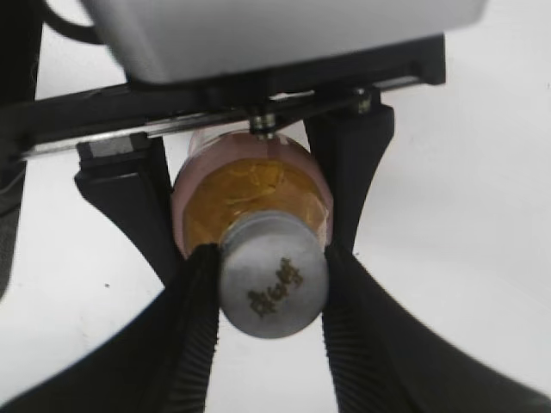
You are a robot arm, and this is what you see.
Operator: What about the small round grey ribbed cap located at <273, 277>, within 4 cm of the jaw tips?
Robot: yes
